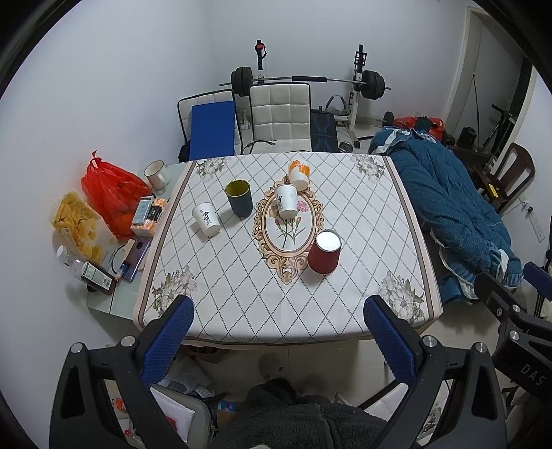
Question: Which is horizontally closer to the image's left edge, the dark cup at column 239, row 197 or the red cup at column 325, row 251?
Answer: the dark cup

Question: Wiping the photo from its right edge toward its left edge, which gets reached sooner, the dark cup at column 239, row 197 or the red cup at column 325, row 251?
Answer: the red cup

